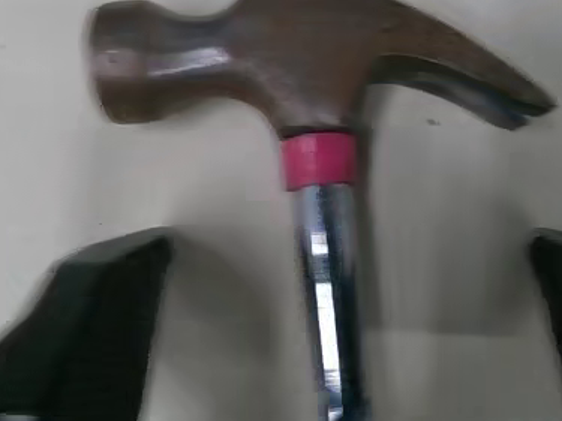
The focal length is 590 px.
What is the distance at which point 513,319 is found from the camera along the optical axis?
97 millimetres

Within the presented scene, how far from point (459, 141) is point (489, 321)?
0.100 feet

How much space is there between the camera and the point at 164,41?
0.090 meters

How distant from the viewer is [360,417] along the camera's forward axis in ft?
0.300

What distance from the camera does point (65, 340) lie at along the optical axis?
0.066 meters

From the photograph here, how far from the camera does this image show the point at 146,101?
0.306 ft

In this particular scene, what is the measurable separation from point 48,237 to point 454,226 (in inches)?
2.68

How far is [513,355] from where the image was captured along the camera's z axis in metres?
0.096

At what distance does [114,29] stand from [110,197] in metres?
0.027

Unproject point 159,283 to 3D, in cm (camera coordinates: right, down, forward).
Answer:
(-1.9, 1.2, 9.5)

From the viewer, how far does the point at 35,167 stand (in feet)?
0.329

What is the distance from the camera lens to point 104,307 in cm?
7.4

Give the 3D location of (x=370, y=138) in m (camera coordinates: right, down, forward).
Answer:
(0.015, -0.012, 0.100)

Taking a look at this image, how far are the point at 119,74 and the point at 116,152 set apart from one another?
1.5 centimetres

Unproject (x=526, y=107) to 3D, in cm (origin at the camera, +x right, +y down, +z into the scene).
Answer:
(4.0, -1.7, 9.4)

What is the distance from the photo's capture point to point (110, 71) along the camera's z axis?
0.297 feet

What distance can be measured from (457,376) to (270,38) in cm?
6.2
